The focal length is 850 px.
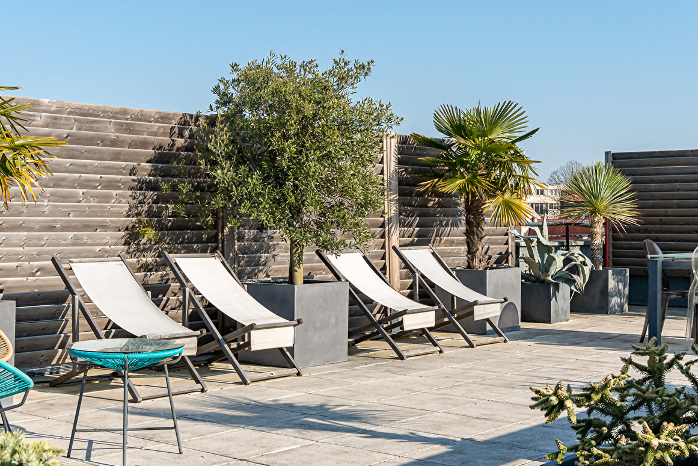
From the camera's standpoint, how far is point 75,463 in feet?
13.7

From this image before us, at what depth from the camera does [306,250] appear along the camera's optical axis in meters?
8.69

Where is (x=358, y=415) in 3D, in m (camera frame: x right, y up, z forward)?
(0.06, -1.15, 5.36)

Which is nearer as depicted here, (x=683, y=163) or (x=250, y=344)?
(x=250, y=344)

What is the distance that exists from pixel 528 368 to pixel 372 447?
3059 millimetres

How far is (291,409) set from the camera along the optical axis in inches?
218

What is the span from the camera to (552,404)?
2526 millimetres

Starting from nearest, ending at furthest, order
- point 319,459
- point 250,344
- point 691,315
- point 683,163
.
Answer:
point 319,459 → point 250,344 → point 691,315 → point 683,163

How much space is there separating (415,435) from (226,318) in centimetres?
333

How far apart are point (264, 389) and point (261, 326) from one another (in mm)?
466

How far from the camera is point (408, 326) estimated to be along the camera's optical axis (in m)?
7.68

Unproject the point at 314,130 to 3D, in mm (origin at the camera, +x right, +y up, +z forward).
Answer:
(-308, 905, 7461)

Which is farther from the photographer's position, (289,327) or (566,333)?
(566,333)

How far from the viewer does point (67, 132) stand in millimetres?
6917

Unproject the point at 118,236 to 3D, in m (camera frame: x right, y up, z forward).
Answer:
(-1.97, -0.03, 7.23)

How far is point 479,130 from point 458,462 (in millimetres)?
5991

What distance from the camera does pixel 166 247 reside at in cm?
752

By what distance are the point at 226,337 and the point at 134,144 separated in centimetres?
198

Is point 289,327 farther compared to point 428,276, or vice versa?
point 428,276

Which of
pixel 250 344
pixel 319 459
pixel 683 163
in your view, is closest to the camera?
pixel 319 459

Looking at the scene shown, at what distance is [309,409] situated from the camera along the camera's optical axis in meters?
5.56

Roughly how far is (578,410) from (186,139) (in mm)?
4171

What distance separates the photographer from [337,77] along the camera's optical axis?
25.2 feet
